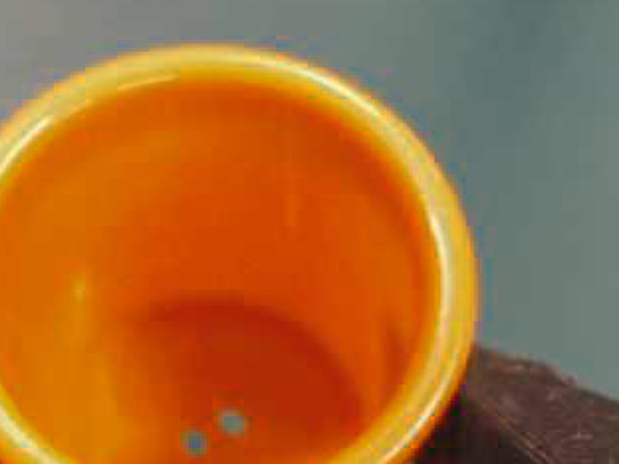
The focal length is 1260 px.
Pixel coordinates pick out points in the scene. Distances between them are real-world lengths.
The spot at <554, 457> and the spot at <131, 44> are 5.8in apart.
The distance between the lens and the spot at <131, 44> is 9.4in.
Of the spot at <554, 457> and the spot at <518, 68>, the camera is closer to the spot at <554, 457>.
